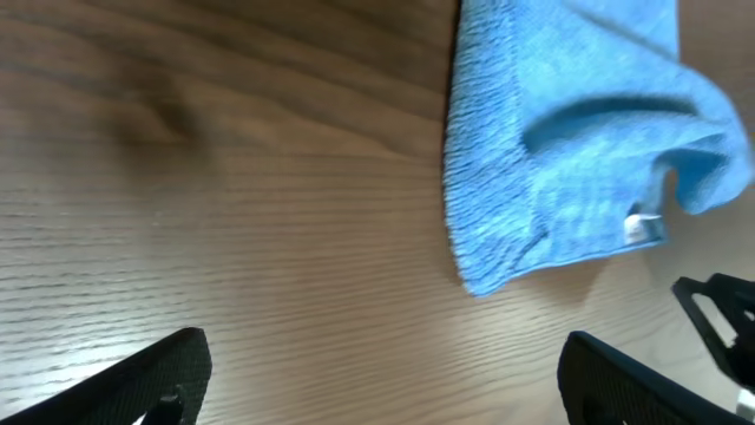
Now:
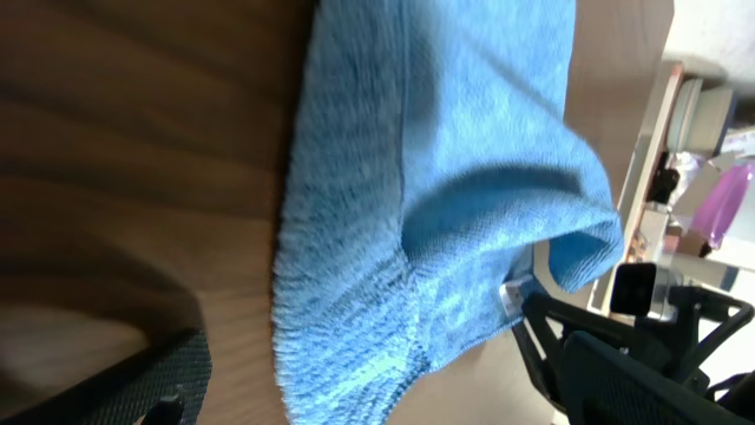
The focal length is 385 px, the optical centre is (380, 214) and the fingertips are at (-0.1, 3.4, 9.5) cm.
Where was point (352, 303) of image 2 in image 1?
[490, 171]
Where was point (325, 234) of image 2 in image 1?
[472, 121]
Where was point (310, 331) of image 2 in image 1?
[466, 184]
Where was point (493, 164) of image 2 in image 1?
[600, 94]
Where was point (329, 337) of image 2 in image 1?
[477, 189]
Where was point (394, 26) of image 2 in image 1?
[507, 2]
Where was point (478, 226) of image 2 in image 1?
[580, 133]
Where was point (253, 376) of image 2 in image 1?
[433, 217]
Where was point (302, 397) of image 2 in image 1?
[462, 228]
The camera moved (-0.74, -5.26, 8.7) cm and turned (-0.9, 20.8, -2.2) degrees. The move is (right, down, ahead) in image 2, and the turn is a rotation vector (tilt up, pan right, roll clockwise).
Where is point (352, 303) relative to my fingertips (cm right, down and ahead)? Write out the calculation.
Same point in image 1: (490, 171)
Lens distortion: small
Corrected for the turn = (490, 171) rotated by (0.9, -20.8, 2.2) degrees = (349, 168)
Parallax in y = 168 - 303 = -135 px
Pixels from centre = 168 - 214 = -46 px
Depth = (focal length * move down - pixels from centre * move ahead) / parallax = (385 * (-5.26) - (-46) * 8.7) / (-135) = (-2025.1 - (-400.2)) / (-135) = -1624.9 / (-135) = 12.0 cm
Right of the camera = (x - centre x) * depth / focal length = (352 - 380) * 12.0 / 385 = -0.9 cm
Down from the camera = (y - centre y) * depth / focal length = (303 - 214) * 12.0 / 385 = 2.8 cm
From the fingertips = (right, down, depth) - fingertips = (-0.9, 2.8, 12.0) - (-0.1, 3.4, 9.5) = (-0.8, -0.6, 2.5) cm
If I closed now, would that point be between the fingertips? no
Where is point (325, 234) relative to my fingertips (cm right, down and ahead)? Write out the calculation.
Same point in image 1: (472, 121)
Lens distortion: small
Corrected for the turn = (472, 121) rotated by (0.9, -20.8, 2.2) degrees = (334, 117)
Parallax in y = 117 - 234 = -117 px
Pixels from centre = 117 - 214 = -97 px
Depth = (focal length * move down - pixels from centre * move ahead) / parallax = (385 * (-5.26) - (-97) * 8.7) / (-117) = (-2025.1 - (-843.9)) / (-117) = -1181.2 / (-117) = 10.1 cm
Right of the camera = (x - centre x) * depth / focal length = (325 - 380) * 10.1 / 385 = -1.4 cm
Down from the camera = (y - centre y) * depth / focal length = (234 - 214) * 10.1 / 385 = 0.5 cm
From the fingertips = (right, down, depth) - fingertips = (-1.4, 0.5, 10.1) - (-0.1, 3.4, 9.5) = (-1.3, -2.9, 0.6) cm
If I closed now, would that point be between the fingertips? no
